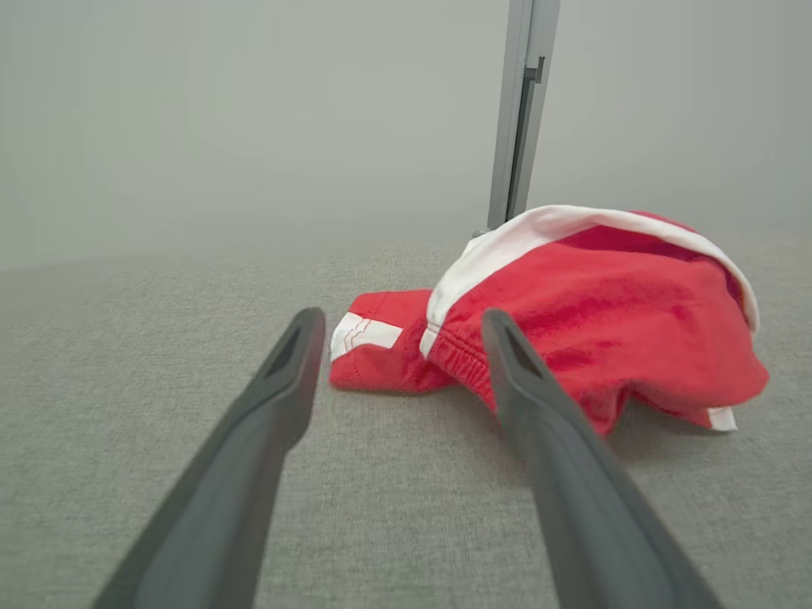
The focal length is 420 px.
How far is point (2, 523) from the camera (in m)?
0.170
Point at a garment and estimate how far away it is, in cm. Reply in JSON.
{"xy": [626, 297], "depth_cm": 18.0}
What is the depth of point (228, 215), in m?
0.679
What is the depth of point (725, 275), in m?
0.192
